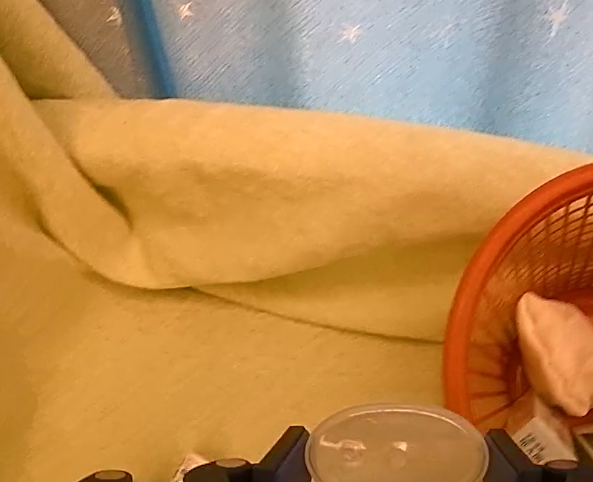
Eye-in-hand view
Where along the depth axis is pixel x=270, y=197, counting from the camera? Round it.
11 inches

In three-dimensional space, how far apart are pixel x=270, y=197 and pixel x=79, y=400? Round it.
7 inches

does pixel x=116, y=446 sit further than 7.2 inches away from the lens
yes

